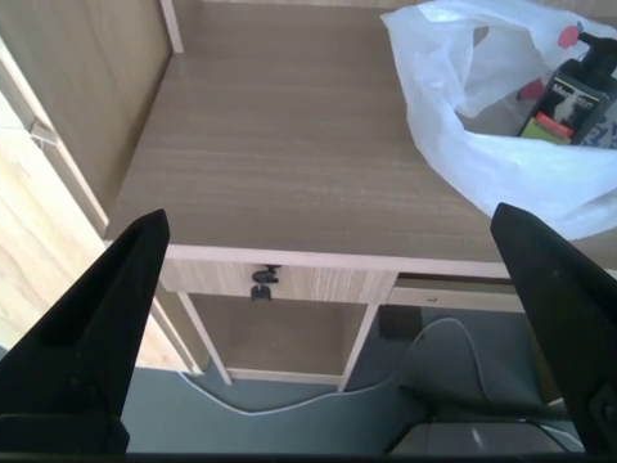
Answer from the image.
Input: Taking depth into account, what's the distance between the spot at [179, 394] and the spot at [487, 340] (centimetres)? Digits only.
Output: 77.3
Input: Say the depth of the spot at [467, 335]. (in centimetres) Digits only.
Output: 109.7
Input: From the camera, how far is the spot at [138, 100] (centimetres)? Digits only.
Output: 52.3
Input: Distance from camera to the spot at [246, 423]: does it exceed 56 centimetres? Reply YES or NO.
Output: YES
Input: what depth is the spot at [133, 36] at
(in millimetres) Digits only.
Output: 496
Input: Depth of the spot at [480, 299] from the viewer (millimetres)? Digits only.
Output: 529
